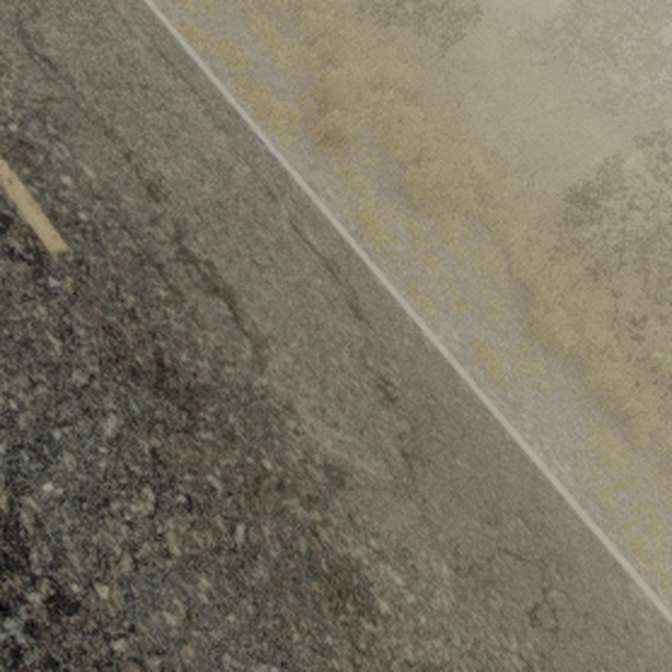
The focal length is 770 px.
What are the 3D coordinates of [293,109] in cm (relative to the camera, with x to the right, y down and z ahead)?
(-56, -285, 944)

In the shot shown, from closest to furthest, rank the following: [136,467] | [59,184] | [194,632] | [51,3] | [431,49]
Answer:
[194,632]
[136,467]
[59,184]
[51,3]
[431,49]

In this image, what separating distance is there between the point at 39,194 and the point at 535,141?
10.7m

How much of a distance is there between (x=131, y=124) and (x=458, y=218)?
5251 millimetres

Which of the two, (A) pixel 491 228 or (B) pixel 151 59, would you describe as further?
(A) pixel 491 228

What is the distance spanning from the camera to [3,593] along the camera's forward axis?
12.7ft

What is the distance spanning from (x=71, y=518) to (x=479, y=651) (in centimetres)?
315

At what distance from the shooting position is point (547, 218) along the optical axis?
12.1 metres

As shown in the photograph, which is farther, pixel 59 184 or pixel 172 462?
pixel 59 184

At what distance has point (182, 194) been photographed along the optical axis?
6723 millimetres

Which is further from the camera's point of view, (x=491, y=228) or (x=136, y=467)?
(x=491, y=228)

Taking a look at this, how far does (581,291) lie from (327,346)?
564 centimetres

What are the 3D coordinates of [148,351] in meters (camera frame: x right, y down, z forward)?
(-1.34, 0.10, 5.37)

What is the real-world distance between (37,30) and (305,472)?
4722 millimetres

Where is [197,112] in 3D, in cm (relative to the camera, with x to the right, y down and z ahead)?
(-147, -236, 778)

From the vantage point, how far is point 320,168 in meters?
9.24

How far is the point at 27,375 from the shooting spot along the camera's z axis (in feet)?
15.1

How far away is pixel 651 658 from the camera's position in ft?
24.0

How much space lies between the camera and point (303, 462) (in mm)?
5779

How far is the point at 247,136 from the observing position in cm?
822

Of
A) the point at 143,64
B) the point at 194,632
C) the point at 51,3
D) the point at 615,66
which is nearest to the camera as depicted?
the point at 194,632

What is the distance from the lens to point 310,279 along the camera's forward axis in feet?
24.0

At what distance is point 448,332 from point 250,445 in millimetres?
3842
